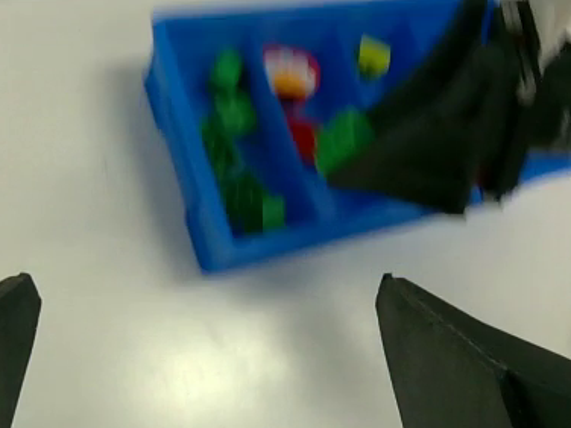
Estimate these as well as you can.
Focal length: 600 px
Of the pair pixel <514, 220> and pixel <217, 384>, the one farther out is pixel <514, 220>.
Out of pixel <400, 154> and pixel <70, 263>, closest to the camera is pixel <400, 154>.
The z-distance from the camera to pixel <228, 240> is 39.8 cm.
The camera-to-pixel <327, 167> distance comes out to 35.0 cm.
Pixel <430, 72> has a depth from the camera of 33.4 cm.
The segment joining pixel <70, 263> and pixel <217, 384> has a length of 14.4 cm.
